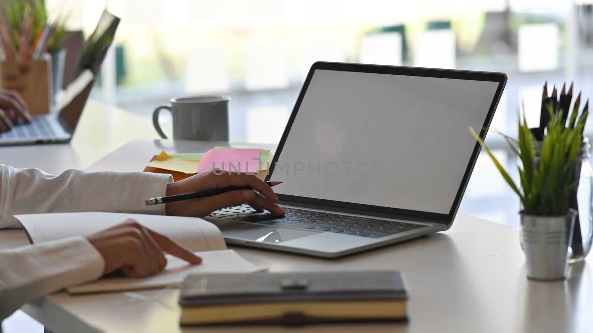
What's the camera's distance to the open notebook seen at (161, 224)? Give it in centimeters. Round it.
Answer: 107 centimetres
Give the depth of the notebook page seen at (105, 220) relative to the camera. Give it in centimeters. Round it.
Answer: 108 centimetres
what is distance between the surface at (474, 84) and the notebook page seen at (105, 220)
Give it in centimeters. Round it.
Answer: 45 centimetres
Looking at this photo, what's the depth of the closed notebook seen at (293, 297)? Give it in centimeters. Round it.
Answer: 88 centimetres
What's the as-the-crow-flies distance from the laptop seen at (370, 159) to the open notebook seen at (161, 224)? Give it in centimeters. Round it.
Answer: 29 centimetres
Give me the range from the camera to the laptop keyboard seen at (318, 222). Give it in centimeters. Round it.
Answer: 116 centimetres
